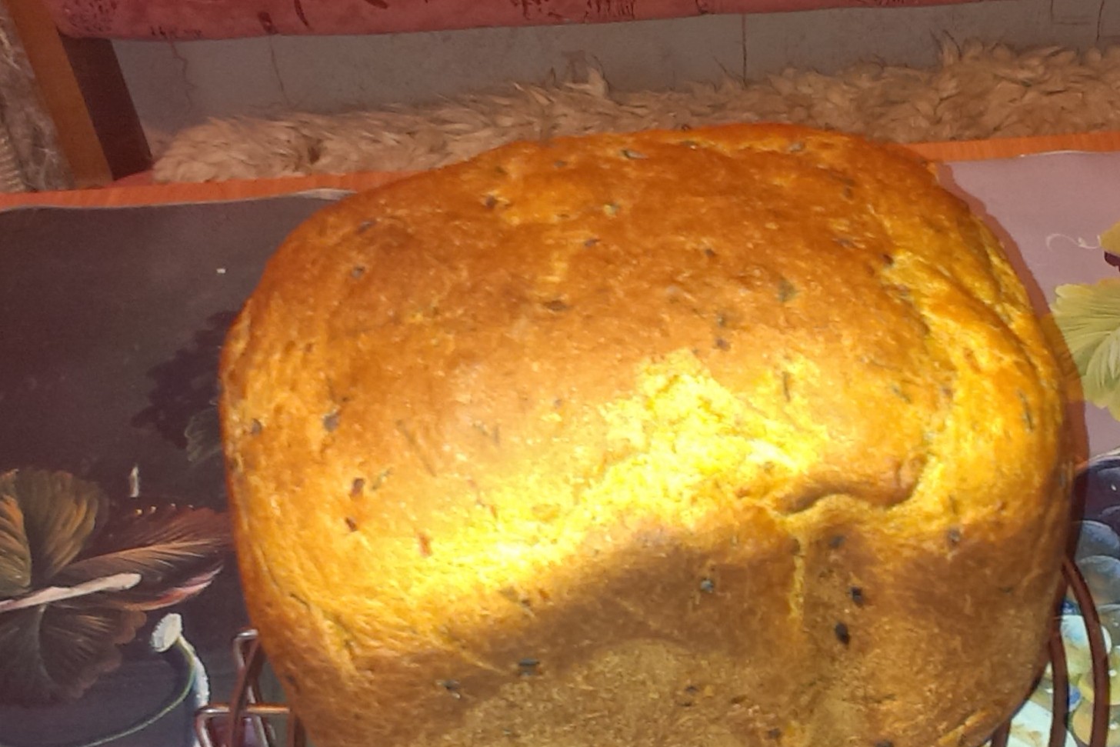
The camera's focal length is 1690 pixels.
<question>Report the depth value at the spot at pixel (x=277, y=319). Answer in a sentence.</question>
<answer>Measured from the camera, the spot at pixel (x=277, y=319) is 15 inches away.</answer>
<question>The loaf of bread at pixel (x=645, y=490) — depth? Answer in a sentence.</question>
<answer>From the look of it, the loaf of bread at pixel (x=645, y=490) is 14 inches from the camera.</answer>
<question>distance the loaf of bread at pixel (x=645, y=490) and the spot at pixel (x=455, y=356)
Answer in a sentence.</question>
<answer>The Euclidean distance from the loaf of bread at pixel (x=645, y=490) to the spot at pixel (x=455, y=356) measures 2 inches.</answer>
<question>For this image, determine the depth of the spot at pixel (x=429, y=298). Answer in a sentence.</question>
<answer>The spot at pixel (x=429, y=298) is at a depth of 15 inches.</answer>
<question>Please tell me the depth of the spot at pixel (x=778, y=728) as seen from the camera. Answer in a sentence.</question>
<answer>Looking through the camera, the spot at pixel (x=778, y=728) is about 16 inches away.</answer>
<question>Tell me how far it is between the spot at pixel (x=429, y=298) and the spot at pixel (x=778, y=728). Answer in a sentence.</question>
<answer>The distance from the spot at pixel (x=429, y=298) to the spot at pixel (x=778, y=728) is 5 inches.</answer>
<question>How far is the spot at pixel (x=455, y=356) from me, looking through this camera? Answer in a sentence.</question>
<answer>The estimated depth of the spot at pixel (x=455, y=356) from the camera is 14 inches.</answer>
